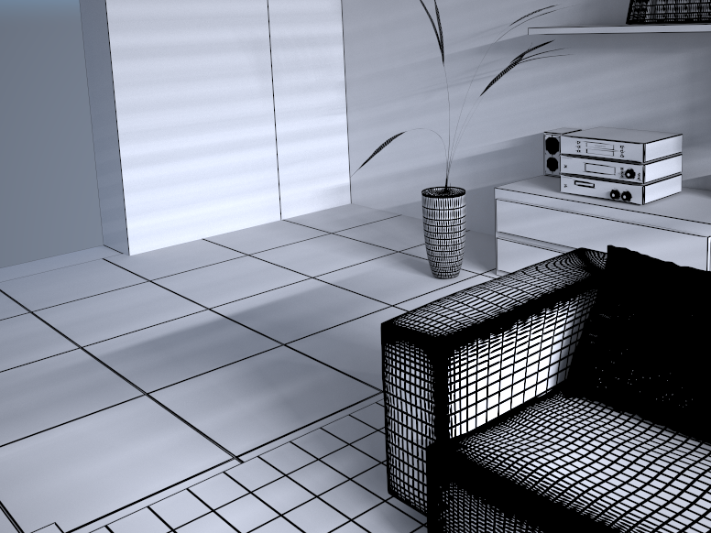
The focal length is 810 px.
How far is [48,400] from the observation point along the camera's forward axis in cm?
302

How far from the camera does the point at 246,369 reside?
10.4 ft

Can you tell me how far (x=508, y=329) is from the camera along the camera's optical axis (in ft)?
6.80

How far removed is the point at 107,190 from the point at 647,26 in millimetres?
3136

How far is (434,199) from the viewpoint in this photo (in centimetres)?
389

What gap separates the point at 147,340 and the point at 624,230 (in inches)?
81.7

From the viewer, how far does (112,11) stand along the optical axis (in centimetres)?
434

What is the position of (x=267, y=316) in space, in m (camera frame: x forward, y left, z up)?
(3.70, 0.40, -0.22)

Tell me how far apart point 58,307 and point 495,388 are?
259cm

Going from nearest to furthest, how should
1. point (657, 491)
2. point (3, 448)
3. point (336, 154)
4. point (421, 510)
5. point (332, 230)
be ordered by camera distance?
1. point (657, 491)
2. point (421, 510)
3. point (3, 448)
4. point (332, 230)
5. point (336, 154)

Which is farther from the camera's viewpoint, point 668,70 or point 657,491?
point 668,70

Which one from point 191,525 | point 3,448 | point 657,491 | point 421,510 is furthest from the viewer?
point 3,448

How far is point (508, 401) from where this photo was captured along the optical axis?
2.12m

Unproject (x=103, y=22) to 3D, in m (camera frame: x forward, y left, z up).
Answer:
(4.38, 1.41, 1.35)

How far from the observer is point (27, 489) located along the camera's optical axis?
8.12 feet

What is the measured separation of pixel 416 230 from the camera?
498 centimetres

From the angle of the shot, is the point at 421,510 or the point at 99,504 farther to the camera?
the point at 99,504

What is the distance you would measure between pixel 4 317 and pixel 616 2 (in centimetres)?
328

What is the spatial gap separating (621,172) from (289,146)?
2.46 meters

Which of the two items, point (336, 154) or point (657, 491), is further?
point (336, 154)

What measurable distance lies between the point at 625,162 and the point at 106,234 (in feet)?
10.1

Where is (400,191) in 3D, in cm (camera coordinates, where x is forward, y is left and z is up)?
(532, -30, 49)

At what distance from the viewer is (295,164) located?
536cm
